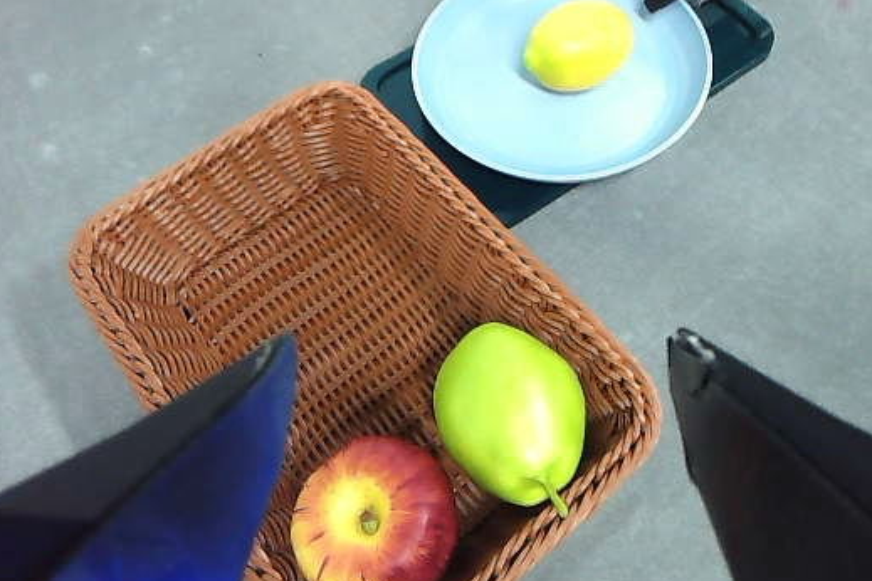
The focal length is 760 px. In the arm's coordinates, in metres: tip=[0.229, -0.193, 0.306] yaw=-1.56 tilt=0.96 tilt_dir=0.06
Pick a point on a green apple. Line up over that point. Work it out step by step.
Green apple: at (508, 393)
Going straight down, the gripper lands at: (527, 579)
Error right in the picture ≈ -0.005 m
Error up in the picture ≈ 0.071 m
Picture right, in the arm's axes = (cos(yaw), sin(yaw)) = (cos(-1.56), sin(-1.56)) = (0.011, -1.000)
Picture up, in the arm's axes = (-sin(yaw), cos(yaw)) = (1.000, 0.011)
Move = error right · picture right + error up · picture up = -0.005 · (0.011, -1.000) + 0.071 · (1.000, 0.011) = (0.071, 0.006) m
Goal = tip + move = (0.229, -0.193) + (0.071, 0.006) = (0.300, -0.187) m
Distance to move = √(0.071² + 0.006²) = 0.071 m
Lined up to begin with (within 0.02 m)? 0.071 ≥ 0.02, so no
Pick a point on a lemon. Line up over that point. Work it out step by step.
Lemon: at (582, 41)
Going straight down, the gripper lands at: (527, 579)
Error right in the picture ≈ 0.047 m
Error up in the picture ≈ 0.312 m
Picture right, in the arm's axes = (cos(yaw), sin(yaw)) = (cos(-1.56), sin(-1.56)) = (0.011, -1.000)
Picture up, in the arm's axes = (-sin(yaw), cos(yaw)) = (1.000, 0.011)
Move = error right · picture right + error up · picture up = 0.047 · (0.011, -1.000) + 0.312 · (1.000, 0.011) = (0.313, -0.044) m
Goal = tip + move = (0.229, -0.193) + (0.313, -0.044) = (0.542, -0.237) m
Distance to move = √(0.313² + (-0.044)²) = 0.316 m
Lined up to begin with (within 0.02 m)? 0.316 ≥ 0.02, so no
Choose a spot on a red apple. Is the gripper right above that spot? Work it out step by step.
Red apple: at (373, 529)
Going straight down, the gripper lands at: (527, 579)
Error right in the picture ≈ -0.064 m
Error up in the picture ≈ 0.017 m
Picture right, in the arm's axes = (cos(yaw), sin(yaw)) = (cos(-1.56), sin(-1.56)) = (0.011, -1.000)
Picture up, in the arm's axes = (-sin(yaw), cos(yaw)) = (1.000, 0.011)
Move = error right · picture right + error up · picture up = -0.064 · (0.011, -1.000) + 0.017 · (1.000, 0.011) = (0.016, 0.064) m
Goal = tip + move = (0.229, -0.193) + (0.016, 0.064) = (0.245, -0.129) m
Distance to move = √(0.016² + 0.064²) = 0.066 m
Lined up (within 0.02 m)? 0.066 ≥ 0.02, so no
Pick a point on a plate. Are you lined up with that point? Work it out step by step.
Plate: at (481, 99)
Going straight down, the gripper lands at: (527, 579)
Error right in the picture ≈ -0.022 m
Error up in the picture ≈ 0.310 m
Picture right, in the arm's axes = (cos(yaw), sin(yaw)) = (cos(-1.56), sin(-1.56)) = (0.011, -1.000)
Picture up, in the arm's axes = (-sin(yaw), cos(yaw)) = (1.000, 0.011)
Move = error right · picture right + error up · picture up = -0.022 · (0.011, -1.000) + 0.310 · (1.000, 0.011) = (0.310, 0.025) m
Goal = tip + move = (0.229, -0.193) + (0.310, 0.025) = (0.539, -0.168) m
Distance to move = √(0.310² + 0.025²) = 0.311 m
Lined up (within 0.02 m)? 0.311 ≥ 0.02, so no
